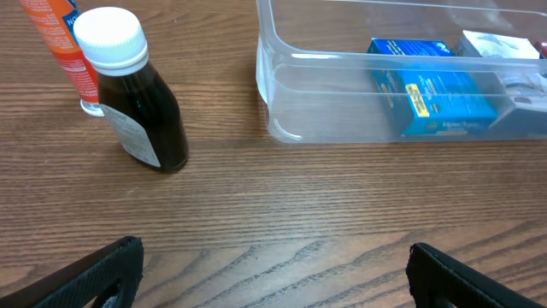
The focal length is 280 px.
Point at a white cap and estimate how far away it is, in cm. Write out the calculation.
Location: (108, 33)
Edge pixels: (83, 52), (141, 29)
Size in the image = sqrt((141 - 83)^2 + (52 - 29)^2) = 62 px
True size: about 2.9 cm
Distance = focal length * true size / size in the image = 280 * 2.9 / 62 = 13.1 cm
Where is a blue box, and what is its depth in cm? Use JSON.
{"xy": [443, 108], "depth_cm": 23.1}
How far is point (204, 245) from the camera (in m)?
0.187
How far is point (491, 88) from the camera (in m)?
0.233
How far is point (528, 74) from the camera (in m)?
0.199
